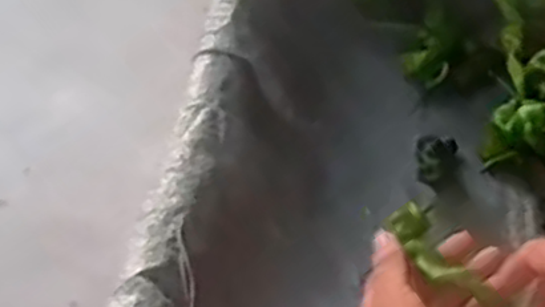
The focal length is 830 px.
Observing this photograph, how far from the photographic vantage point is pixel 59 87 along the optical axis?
133.8 cm

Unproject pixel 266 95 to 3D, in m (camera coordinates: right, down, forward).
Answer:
(-0.004, -0.042, 0.594)

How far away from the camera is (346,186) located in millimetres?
604

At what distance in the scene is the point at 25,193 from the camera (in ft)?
3.87

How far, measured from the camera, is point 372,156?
629mm

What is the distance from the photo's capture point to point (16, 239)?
111.3 centimetres

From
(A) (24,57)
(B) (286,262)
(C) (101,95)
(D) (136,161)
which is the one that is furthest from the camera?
(A) (24,57)

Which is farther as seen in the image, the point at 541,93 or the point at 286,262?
the point at 541,93

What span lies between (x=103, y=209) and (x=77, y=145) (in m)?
0.15

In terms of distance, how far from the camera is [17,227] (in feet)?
3.72

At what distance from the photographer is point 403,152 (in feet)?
2.10

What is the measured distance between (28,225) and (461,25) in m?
0.70

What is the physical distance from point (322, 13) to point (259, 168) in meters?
0.15

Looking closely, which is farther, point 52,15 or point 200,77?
point 52,15

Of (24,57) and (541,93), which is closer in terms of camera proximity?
(541,93)

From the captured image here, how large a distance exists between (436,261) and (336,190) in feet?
0.34

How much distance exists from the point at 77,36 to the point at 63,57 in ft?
0.19

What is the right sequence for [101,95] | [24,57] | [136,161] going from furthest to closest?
1. [24,57]
2. [101,95]
3. [136,161]

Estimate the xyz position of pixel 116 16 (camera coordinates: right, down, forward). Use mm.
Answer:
(-271, -237, 1450)

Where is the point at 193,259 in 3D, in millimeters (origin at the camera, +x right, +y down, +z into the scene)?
(-47, 63, 493)

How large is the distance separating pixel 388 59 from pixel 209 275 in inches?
10.29

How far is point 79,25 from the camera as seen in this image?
1460 millimetres

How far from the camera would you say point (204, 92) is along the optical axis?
1.821ft
